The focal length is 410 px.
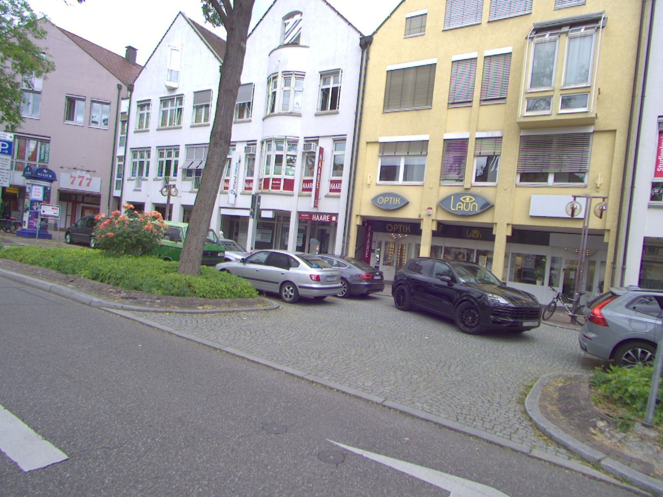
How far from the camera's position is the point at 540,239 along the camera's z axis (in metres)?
17.5

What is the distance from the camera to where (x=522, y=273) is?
18.6m

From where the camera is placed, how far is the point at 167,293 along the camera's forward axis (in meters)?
8.58

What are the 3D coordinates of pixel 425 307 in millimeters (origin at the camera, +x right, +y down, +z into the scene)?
(2670, 1600, 11412)

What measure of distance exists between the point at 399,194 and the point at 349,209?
8.97ft

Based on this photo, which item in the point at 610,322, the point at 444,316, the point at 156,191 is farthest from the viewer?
the point at 156,191

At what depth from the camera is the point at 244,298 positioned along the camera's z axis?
994 cm

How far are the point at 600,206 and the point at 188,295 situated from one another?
486 inches

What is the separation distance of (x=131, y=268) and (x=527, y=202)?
45.8 feet

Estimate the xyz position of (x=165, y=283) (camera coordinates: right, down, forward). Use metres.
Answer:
(-3.43, 0.70, 8.75)

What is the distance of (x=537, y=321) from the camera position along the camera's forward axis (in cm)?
922

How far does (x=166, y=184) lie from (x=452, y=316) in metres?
26.0

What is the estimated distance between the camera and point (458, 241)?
64.8ft

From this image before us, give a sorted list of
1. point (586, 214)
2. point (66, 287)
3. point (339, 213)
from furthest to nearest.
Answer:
point (339, 213) → point (586, 214) → point (66, 287)

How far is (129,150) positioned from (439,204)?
2494cm

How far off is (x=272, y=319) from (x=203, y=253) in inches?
99.9

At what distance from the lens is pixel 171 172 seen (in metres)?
29.1

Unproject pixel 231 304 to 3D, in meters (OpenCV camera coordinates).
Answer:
(-2.20, 1.21, 9.26)

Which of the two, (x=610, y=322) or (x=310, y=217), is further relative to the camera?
(x=310, y=217)

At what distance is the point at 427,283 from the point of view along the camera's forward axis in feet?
37.1

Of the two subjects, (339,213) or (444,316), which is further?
(339,213)

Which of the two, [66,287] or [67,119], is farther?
[67,119]

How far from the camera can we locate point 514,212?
16046 mm
